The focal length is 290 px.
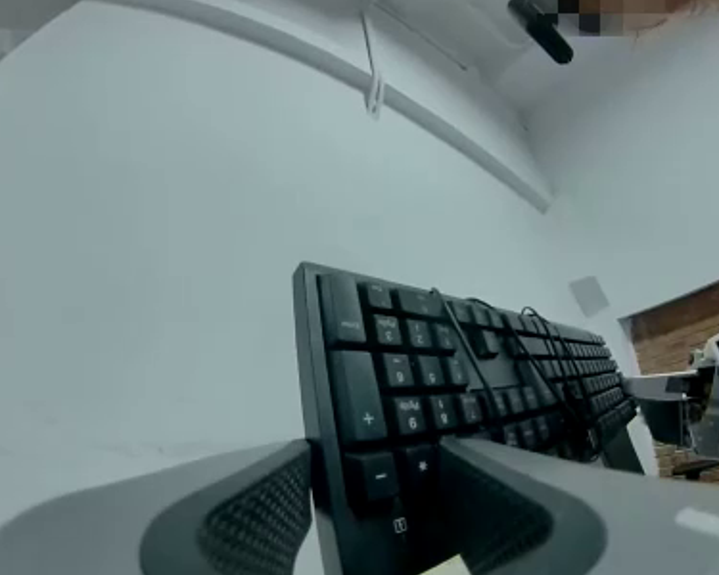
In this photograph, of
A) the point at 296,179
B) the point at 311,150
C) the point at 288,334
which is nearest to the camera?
the point at 288,334

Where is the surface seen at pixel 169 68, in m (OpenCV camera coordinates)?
(-0.475, -0.547, 0.559)

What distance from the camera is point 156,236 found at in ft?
1.403

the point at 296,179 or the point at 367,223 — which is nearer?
the point at 296,179

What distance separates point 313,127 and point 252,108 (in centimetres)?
16.7

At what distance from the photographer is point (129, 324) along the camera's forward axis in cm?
36.3

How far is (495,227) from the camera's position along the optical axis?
108.7cm

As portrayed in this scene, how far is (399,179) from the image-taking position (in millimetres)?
842

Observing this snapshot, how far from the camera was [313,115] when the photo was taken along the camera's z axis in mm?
753

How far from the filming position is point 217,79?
624 millimetres

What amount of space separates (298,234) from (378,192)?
29.6cm

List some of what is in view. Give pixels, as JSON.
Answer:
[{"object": "thin cable", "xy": [461, 334]}]

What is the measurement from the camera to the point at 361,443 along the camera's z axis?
0.088 m

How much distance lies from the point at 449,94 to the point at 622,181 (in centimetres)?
119.6

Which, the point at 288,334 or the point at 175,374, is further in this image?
the point at 288,334

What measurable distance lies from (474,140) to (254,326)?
4.068 ft

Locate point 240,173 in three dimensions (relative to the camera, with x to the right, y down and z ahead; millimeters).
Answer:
(-244, -235, 559)

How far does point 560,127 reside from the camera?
1782 mm
